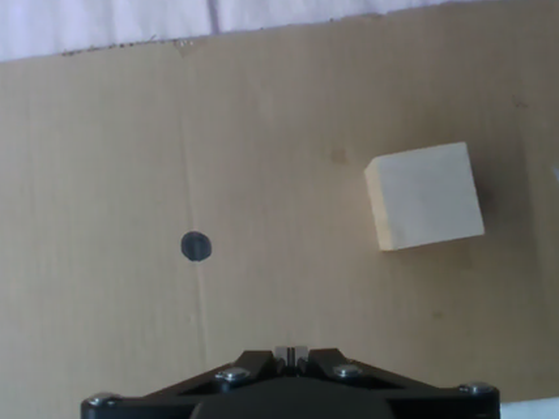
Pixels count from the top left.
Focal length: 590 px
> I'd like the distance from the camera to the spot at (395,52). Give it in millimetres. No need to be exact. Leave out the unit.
436
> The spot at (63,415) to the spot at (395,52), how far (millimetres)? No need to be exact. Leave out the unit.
353
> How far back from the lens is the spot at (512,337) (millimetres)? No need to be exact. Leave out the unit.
417
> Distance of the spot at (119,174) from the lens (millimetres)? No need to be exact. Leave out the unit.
438
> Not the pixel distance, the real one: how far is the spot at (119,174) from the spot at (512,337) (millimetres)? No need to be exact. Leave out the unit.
307
